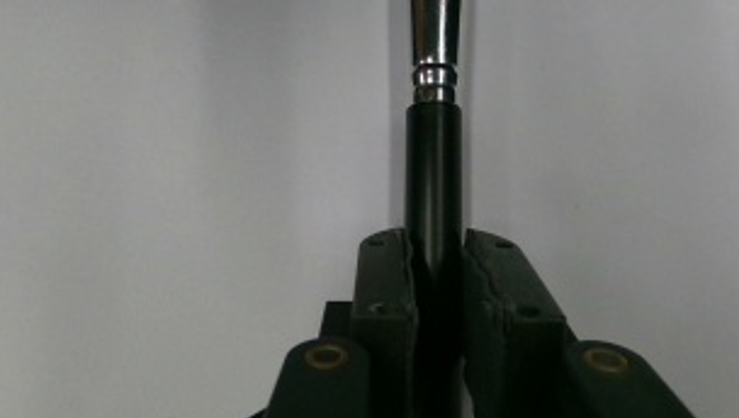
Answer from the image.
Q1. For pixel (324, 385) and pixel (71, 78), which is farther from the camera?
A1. pixel (71, 78)

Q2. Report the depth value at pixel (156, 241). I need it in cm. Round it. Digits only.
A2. 12

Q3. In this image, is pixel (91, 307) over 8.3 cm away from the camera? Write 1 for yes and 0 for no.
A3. 1

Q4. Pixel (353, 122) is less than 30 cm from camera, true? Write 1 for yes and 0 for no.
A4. 1

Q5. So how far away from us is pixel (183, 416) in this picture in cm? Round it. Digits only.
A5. 11

